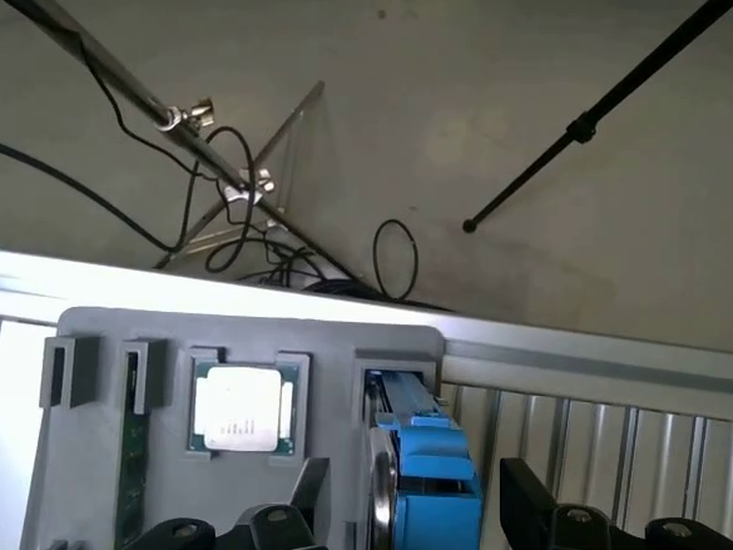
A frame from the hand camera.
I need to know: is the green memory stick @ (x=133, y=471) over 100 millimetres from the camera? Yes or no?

Yes.

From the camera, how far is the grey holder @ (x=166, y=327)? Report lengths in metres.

About 0.264 metres.

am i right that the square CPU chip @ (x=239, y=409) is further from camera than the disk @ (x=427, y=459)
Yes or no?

Yes.

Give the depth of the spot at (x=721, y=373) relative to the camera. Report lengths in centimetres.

About 27.3 centimetres.

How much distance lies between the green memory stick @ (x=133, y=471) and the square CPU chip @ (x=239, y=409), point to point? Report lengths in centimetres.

About 6.2 centimetres.

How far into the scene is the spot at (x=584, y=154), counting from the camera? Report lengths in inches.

About 44.9 inches.

